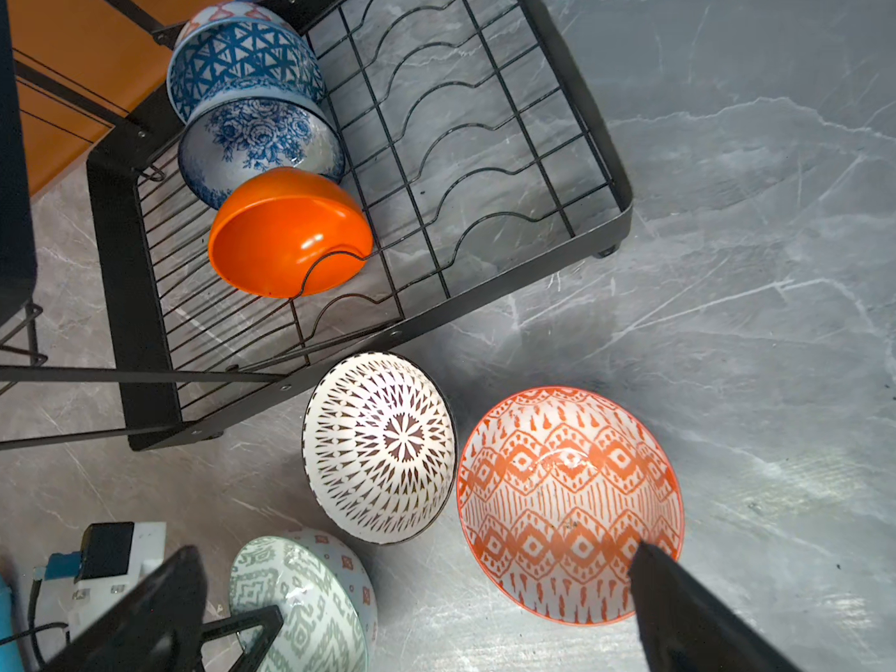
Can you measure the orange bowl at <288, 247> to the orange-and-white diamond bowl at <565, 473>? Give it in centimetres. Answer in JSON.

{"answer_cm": 25}

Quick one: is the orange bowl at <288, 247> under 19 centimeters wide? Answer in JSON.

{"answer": true}

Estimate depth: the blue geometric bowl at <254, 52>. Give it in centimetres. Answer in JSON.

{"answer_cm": 30}

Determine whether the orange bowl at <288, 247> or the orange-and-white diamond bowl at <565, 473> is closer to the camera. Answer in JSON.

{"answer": "orange-and-white diamond bowl"}

